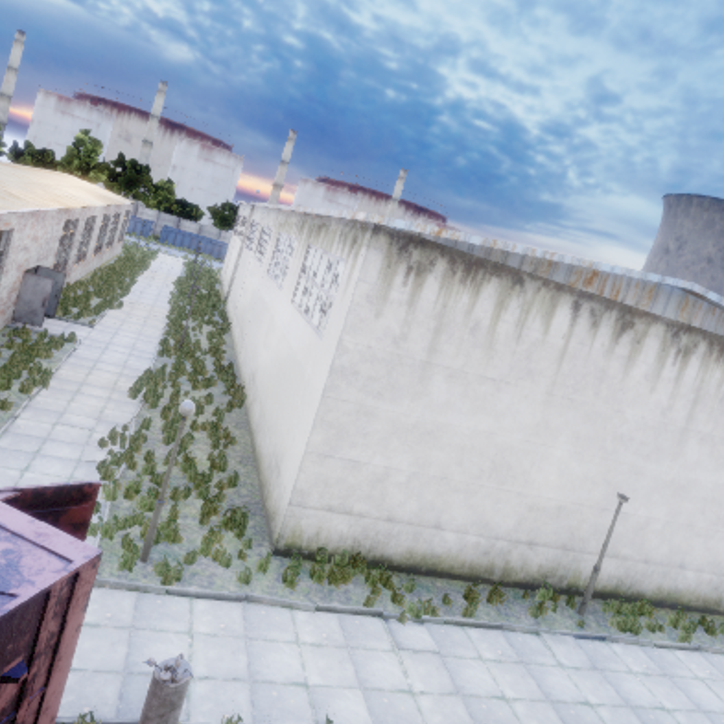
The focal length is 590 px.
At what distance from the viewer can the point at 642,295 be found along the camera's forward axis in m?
15.0

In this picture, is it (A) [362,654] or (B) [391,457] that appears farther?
(B) [391,457]

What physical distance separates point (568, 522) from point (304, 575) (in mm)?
7209

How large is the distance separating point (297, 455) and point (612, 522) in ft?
27.1

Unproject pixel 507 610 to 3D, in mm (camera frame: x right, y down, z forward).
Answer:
(3582, 5991, 15094)

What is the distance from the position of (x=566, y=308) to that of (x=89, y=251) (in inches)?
1350

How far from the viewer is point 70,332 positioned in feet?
81.7

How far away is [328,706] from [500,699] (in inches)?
160

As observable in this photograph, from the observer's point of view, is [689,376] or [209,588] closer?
[209,588]

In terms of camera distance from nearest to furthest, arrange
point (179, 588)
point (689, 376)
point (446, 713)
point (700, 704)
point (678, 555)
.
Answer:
1. point (446, 713)
2. point (179, 588)
3. point (700, 704)
4. point (689, 376)
5. point (678, 555)

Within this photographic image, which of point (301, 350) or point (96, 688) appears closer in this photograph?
point (96, 688)

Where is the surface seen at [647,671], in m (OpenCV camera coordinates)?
(6.65, 7.09, 14.43)

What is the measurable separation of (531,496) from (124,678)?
1014 centimetres

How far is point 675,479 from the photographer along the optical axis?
55.1 ft

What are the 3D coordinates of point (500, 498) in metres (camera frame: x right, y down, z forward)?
(3.55, 3.40, 15.44)

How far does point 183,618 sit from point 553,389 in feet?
32.0

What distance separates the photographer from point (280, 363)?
739 inches

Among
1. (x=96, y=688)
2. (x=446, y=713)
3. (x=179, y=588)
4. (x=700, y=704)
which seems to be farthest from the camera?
(x=700, y=704)

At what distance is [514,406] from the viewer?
14.8 metres

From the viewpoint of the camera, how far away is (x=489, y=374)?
14.4m

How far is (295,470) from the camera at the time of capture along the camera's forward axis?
14.0 m

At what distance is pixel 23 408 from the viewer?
1730cm

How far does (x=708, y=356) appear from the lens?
16.0m
